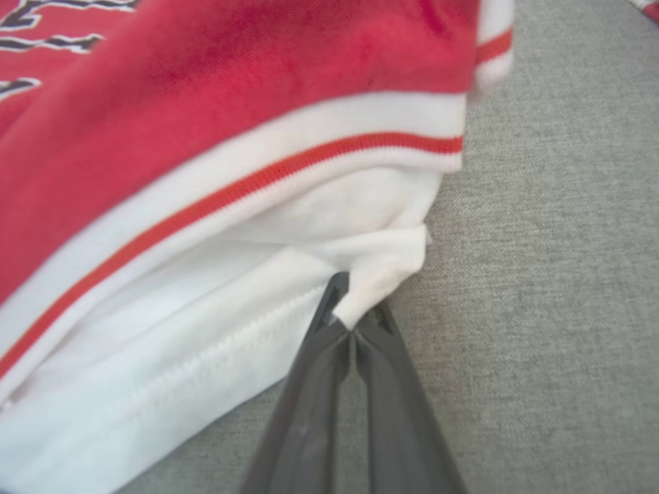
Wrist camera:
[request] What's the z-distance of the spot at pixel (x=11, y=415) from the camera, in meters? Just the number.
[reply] 0.094
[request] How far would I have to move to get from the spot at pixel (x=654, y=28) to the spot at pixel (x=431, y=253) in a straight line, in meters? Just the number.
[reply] 0.141
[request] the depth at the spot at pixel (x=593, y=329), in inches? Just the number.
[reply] 3.4
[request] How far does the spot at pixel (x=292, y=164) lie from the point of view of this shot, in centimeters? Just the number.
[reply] 8.7
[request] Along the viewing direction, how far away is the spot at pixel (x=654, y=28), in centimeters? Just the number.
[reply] 12.7
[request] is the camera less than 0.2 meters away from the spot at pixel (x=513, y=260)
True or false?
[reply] True
